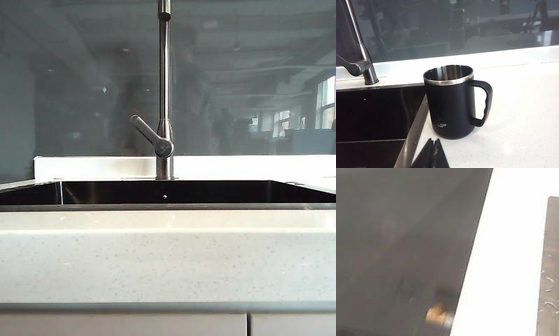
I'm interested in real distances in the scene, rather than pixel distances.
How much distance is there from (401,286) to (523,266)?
55.5 centimetres

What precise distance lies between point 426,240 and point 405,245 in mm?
53

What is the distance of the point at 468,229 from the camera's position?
78.2 cm

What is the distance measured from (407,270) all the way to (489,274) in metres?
0.497

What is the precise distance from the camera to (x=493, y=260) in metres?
0.451

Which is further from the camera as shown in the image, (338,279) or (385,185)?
(338,279)

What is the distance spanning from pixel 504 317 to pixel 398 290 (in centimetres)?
60.7

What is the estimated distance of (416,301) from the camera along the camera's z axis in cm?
99.0

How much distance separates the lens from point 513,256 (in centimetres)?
45.7

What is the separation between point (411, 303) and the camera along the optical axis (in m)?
1.002

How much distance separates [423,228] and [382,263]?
0.167 m

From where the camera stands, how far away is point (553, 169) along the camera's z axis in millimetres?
593

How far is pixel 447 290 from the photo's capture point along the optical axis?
3.061ft

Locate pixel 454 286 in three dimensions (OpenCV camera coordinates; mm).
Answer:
(17, 84, 917)

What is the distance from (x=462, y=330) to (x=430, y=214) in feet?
1.389

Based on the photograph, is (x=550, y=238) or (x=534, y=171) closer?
(x=550, y=238)

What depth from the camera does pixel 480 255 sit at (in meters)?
0.457

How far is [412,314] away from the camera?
3.400 feet

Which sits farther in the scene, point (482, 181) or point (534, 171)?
point (482, 181)

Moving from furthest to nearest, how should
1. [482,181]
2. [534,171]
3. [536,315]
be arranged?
[482,181] → [534,171] → [536,315]

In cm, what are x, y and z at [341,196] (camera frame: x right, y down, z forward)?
(-22.0, -11.4, 78.7)

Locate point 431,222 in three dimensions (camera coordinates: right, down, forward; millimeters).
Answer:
(-34, -62, 787)

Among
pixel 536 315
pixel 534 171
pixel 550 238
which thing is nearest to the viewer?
pixel 536 315
